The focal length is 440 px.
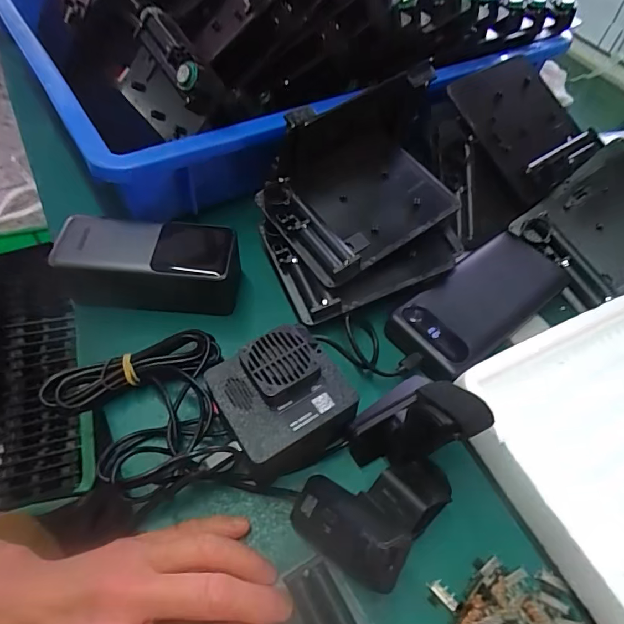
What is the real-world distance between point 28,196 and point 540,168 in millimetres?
1679

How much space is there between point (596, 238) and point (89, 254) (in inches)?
16.56

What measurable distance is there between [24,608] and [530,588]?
26.9 centimetres

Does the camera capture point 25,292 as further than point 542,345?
Yes

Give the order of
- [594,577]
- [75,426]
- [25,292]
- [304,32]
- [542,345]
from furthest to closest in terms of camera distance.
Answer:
[25,292] > [75,426] > [304,32] > [542,345] > [594,577]

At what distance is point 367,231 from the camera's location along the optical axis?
0.348 meters

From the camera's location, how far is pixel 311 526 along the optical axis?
0.806 feet

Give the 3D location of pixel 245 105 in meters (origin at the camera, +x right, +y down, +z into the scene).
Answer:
(-0.054, -0.168, 0.363)

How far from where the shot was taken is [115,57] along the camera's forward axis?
433 mm

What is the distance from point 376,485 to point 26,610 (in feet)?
0.616

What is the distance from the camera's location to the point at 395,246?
34.1 centimetres

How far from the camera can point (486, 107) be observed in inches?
16.45

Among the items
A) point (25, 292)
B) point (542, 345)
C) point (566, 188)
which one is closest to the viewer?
point (542, 345)

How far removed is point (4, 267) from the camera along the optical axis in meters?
0.930

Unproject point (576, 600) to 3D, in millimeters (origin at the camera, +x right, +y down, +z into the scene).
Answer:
(152, 166, 248)

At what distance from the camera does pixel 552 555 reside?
0.251m

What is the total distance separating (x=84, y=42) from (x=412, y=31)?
320 mm

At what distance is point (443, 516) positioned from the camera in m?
0.304

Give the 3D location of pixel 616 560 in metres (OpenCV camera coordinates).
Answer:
(0.168, 0.137, 0.238)

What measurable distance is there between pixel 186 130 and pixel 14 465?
0.625 metres

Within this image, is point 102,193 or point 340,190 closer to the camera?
point 340,190

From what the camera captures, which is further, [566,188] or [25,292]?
[25,292]

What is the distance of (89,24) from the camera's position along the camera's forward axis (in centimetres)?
44.9
